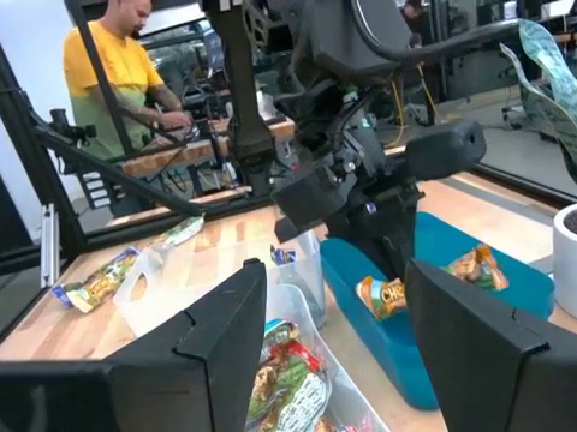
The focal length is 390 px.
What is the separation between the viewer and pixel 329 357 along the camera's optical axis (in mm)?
275

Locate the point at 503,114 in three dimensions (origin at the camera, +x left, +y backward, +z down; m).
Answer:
(-2.278, -4.021, -1.078)

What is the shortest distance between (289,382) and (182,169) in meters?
1.586

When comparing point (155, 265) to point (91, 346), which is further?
point (155, 265)

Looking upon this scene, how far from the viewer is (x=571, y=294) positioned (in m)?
0.304

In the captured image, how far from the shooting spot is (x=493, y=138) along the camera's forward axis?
3.484 meters

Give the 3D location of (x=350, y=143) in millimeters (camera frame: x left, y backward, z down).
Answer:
(-46, -288, -54)

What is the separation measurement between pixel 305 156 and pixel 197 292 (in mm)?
163

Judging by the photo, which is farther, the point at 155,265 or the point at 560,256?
the point at 155,265

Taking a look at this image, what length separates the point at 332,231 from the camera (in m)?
0.325

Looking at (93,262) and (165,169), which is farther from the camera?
(165,169)

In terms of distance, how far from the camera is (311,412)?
0.844 ft

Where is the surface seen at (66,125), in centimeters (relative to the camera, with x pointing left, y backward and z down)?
(100.2, -180.9, -41.1)

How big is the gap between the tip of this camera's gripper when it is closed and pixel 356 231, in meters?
0.210

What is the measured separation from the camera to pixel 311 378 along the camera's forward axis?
27.7 centimetres

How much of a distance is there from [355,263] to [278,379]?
16.7 cm

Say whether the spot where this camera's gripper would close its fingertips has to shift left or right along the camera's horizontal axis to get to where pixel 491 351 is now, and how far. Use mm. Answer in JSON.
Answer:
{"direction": "right", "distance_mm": 19}

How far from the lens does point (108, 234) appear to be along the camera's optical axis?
2.561ft

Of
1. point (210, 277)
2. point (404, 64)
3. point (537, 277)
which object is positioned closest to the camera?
point (404, 64)

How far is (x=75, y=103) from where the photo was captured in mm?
1904

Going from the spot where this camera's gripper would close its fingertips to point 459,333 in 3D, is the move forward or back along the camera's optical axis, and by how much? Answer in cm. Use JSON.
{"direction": "back", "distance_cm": 3.3}

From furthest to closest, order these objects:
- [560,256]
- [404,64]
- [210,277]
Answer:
[210,277] > [560,256] > [404,64]

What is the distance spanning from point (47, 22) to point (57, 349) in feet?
12.023

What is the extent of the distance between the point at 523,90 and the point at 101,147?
2.023 m

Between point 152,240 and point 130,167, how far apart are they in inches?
44.73

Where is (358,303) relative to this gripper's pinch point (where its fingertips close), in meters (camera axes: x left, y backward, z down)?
(-0.042, -0.208, 0.052)

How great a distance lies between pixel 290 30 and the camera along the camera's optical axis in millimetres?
281
